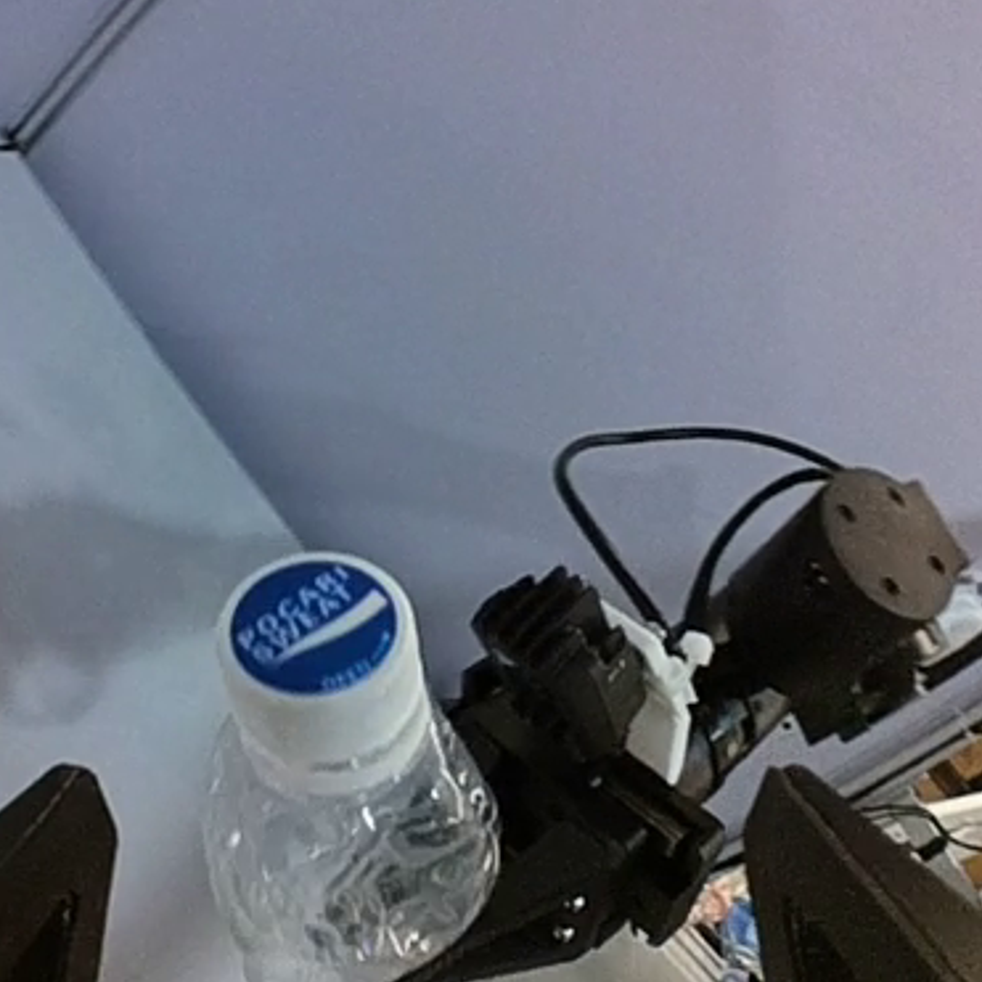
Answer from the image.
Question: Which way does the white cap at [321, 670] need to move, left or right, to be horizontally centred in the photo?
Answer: right

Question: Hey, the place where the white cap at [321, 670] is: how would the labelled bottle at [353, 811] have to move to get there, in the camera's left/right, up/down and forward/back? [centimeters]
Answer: left 0.3, up 2.9, back 1.2

